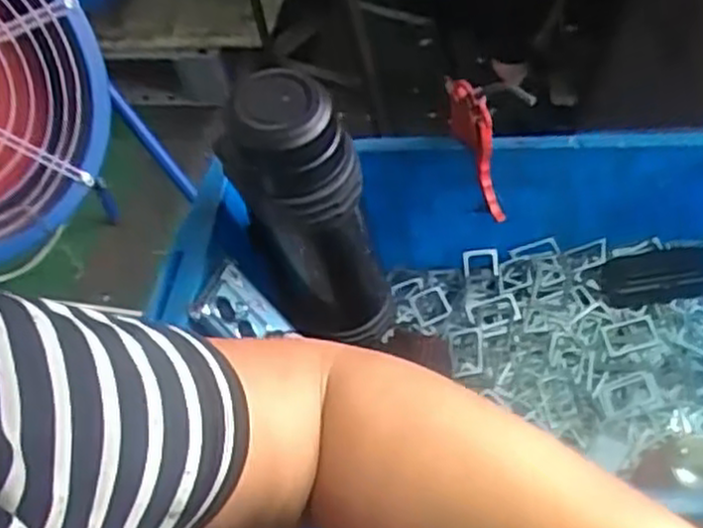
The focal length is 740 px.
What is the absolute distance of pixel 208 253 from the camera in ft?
2.026

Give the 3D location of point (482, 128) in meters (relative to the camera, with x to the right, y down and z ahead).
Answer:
(0.109, -0.109, 0.613)

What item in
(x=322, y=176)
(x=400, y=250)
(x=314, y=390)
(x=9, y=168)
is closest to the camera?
(x=314, y=390)

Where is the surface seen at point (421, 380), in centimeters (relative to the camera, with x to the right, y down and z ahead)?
(3.1, 5.0, 31.7)

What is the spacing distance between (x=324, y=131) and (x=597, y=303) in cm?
30.9

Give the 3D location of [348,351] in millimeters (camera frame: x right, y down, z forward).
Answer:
(0, 40, 343)

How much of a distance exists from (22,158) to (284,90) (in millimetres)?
591

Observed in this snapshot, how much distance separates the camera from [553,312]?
67.7 centimetres

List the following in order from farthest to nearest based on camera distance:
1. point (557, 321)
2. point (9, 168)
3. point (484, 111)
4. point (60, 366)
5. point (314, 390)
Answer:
point (9, 168)
point (557, 321)
point (484, 111)
point (314, 390)
point (60, 366)

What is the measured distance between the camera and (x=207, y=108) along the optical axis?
175.8 centimetres

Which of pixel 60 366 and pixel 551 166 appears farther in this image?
pixel 551 166

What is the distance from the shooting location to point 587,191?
0.667 meters

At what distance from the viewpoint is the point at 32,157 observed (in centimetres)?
101.1

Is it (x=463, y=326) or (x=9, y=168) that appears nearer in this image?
(x=463, y=326)

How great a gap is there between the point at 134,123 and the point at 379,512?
0.943 metres

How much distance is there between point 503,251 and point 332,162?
0.858 ft

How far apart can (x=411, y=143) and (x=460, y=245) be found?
5.09 inches

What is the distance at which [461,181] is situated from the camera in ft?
2.200

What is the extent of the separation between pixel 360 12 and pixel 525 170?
1.229m

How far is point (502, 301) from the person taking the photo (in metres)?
0.698

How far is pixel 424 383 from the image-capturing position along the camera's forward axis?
1.033ft

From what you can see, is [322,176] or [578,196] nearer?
[322,176]

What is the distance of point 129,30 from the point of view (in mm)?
1774
